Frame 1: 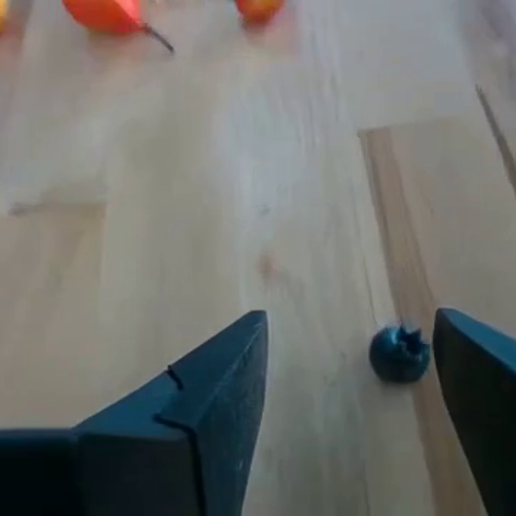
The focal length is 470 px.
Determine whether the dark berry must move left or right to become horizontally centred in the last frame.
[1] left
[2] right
[1] left
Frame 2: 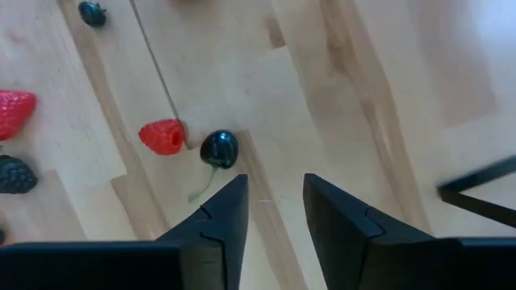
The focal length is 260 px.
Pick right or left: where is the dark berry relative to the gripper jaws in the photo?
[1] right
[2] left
[2] left
